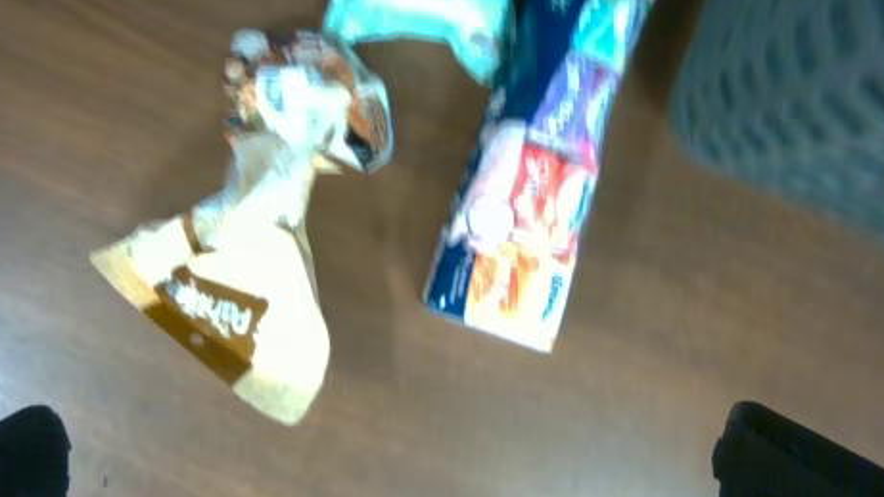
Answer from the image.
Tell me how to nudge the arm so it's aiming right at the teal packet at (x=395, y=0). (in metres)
Left by 0.01 m, up by 0.03 m

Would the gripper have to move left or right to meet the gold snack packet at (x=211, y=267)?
Left

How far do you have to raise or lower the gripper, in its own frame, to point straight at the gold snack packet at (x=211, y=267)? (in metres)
Down by 0.10 m

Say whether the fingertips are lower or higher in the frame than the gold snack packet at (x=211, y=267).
Lower

